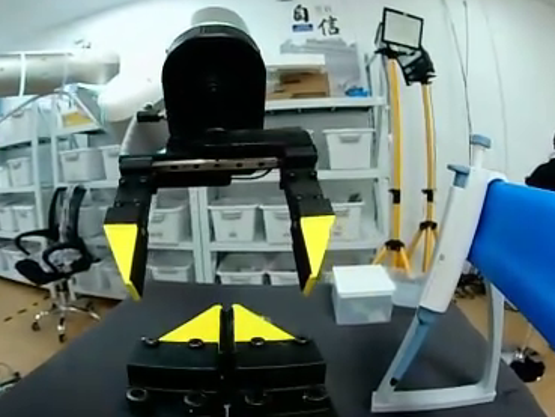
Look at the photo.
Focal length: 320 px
the pipette at <436, 264> range from camera:
0.224 m.
deeper of the surface at <360, 191> and the surface at <212, 33>:
The surface at <360, 191>.
sensor-to-surface at <393, 283> distance:
0.530 m.
